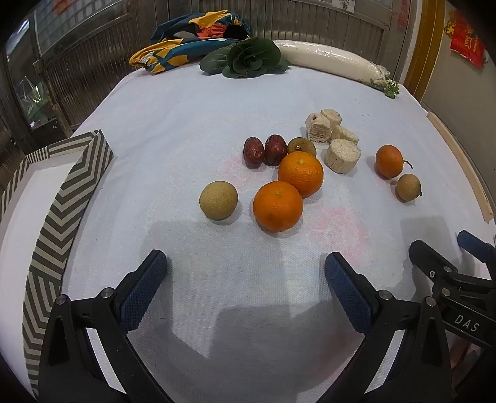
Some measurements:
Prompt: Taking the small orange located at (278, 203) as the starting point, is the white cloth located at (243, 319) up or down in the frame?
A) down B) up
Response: A)

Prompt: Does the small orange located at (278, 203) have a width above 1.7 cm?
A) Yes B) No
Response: A)

